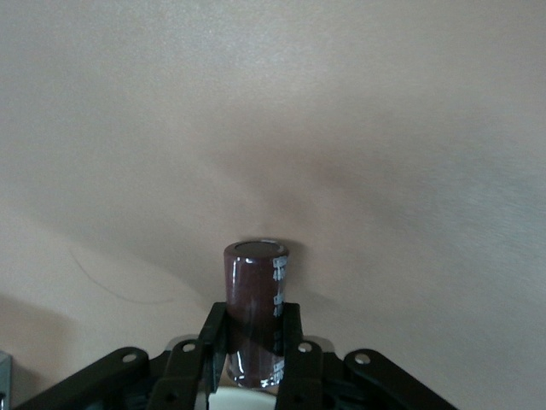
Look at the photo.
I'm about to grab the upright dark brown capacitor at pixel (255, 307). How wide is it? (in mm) 24
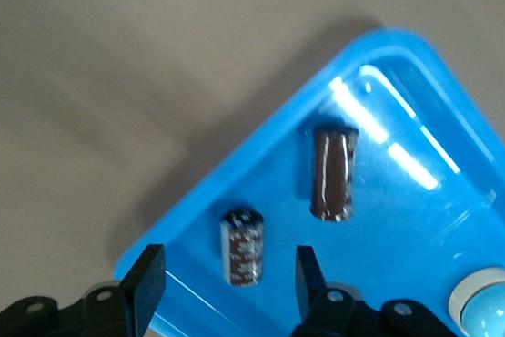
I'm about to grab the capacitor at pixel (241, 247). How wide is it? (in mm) 29
